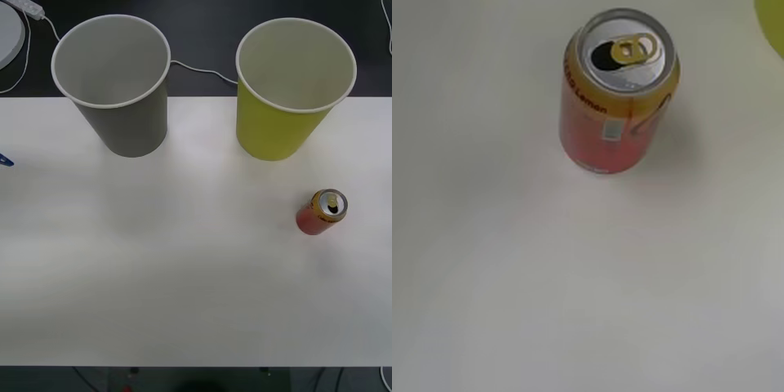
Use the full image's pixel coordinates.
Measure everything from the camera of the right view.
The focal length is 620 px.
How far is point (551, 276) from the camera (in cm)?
40.3
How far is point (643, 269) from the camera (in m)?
0.412
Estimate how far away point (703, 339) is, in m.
0.397
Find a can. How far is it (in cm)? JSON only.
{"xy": [618, 111], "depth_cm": 33.4}
